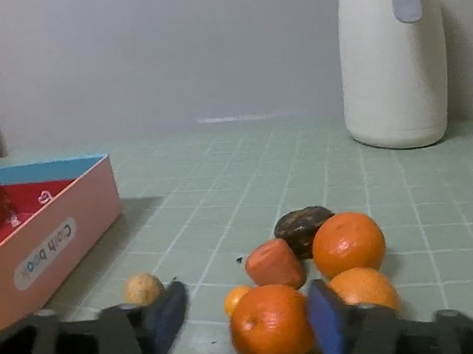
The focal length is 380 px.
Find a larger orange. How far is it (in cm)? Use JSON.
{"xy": [349, 239], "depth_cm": 19.9}
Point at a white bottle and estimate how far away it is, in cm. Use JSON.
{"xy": [391, 30], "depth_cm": 34.5}
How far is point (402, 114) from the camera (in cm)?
38.4
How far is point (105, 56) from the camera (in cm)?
58.2
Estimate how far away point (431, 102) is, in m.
0.379
